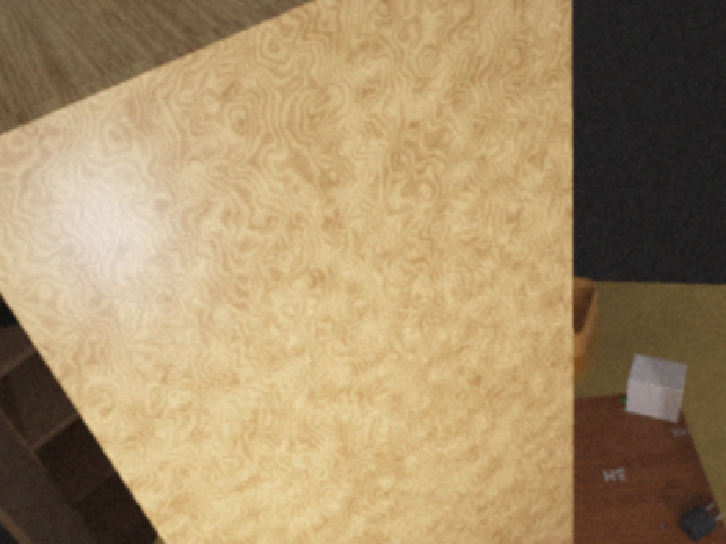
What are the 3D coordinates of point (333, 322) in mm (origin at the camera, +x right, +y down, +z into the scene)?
(-17, 29, 453)

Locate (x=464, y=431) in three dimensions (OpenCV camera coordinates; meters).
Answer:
(0.074, 0.117, 0.585)

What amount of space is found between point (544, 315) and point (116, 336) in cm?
30.4

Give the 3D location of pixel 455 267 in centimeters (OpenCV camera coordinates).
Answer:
(5.6, -0.3, 48.3)

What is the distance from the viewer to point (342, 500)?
1.809 ft

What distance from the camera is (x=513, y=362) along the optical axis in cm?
56.9

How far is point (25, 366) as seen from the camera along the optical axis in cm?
168.7

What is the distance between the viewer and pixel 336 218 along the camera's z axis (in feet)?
1.356

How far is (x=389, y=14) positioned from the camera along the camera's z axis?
36.5cm

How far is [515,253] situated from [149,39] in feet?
0.869

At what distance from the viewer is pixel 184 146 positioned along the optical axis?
34.6 cm

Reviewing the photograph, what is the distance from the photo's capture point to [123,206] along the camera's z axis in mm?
345

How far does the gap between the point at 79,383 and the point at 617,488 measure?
0.672 m

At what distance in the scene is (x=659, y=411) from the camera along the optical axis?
92.6 centimetres

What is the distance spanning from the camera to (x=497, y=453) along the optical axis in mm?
625
